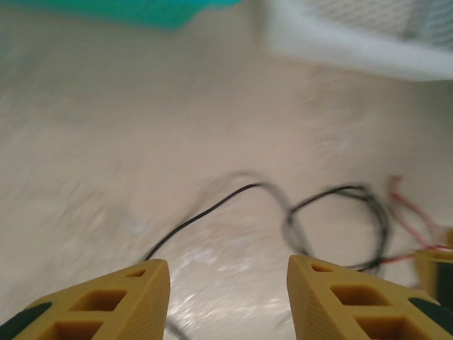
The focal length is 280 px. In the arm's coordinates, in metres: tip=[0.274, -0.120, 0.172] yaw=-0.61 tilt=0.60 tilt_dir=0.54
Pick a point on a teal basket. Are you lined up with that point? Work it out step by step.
Teal basket: at (168, 14)
Going straight down, the gripper lands at: (177, 221)
Offset right in the image: about -0.015 m
Offset up in the image: about 0.159 m
Image right, in the arm's axes = (cos(yaw), sin(yaw)) = (cos(-0.61), sin(-0.61)) = (0.820, -0.573)
Image up, in the arm's axes = (-sin(yaw), cos(yaw)) = (0.573, 0.820)
Move = offset right * image right + offset up * image up = -0.015 * (0.820, -0.573) + 0.159 * (0.573, 0.820) = (0.079, 0.139) m
Goal = tip + move = (0.274, -0.120) + (0.079, 0.139) = (0.353, 0.019) m
Distance to move = sqrt(0.079^2 + 0.139^2) = 0.160 m
Lined up (within 0.02 m)? 0.160 >= 0.02, so no
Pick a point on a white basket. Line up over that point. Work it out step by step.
White basket: at (392, 38)
Going straight down, the gripper lands at: (177, 221)
Offset right in the image: about 0.228 m
Offset up in the image: about 0.195 m
Image right, in the arm's axes = (cos(yaw), sin(yaw)) = (cos(-0.61), sin(-0.61)) = (0.820, -0.573)
Image up, in the arm's axes = (-sin(yaw), cos(yaw)) = (0.573, 0.820)
Move = offset right * image right + offset up * image up = 0.228 * (0.820, -0.573) + 0.195 * (0.573, 0.820) = (0.299, 0.029) m
Goal = tip + move = (0.274, -0.120) + (0.299, 0.029) = (0.573, -0.091) m
Distance to move = sqrt(0.299^2 + 0.029^2) = 0.300 m
Already lined up (within 0.02 m)? 0.300 >= 0.02, so no
